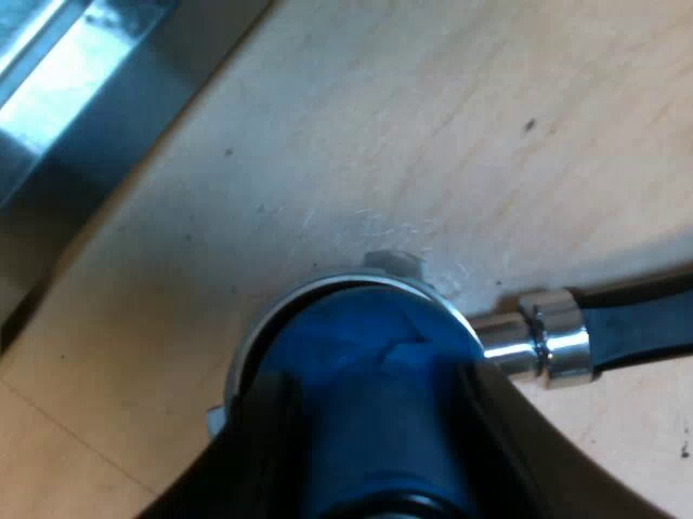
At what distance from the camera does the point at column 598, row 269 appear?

19.3 centimeters

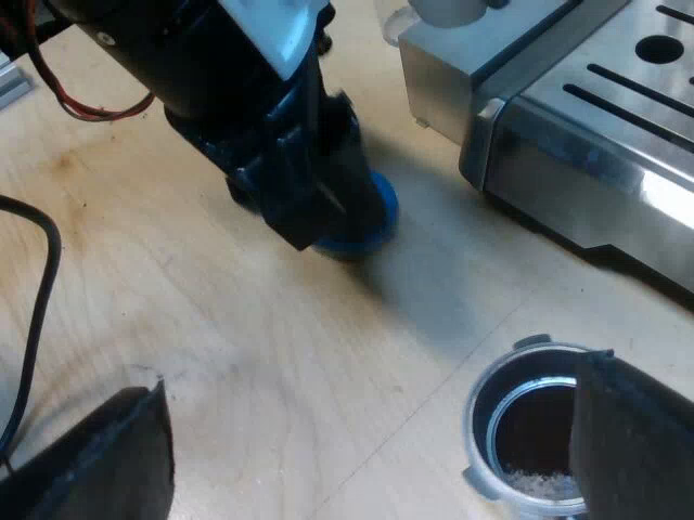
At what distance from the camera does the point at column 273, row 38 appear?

21.9 centimeters

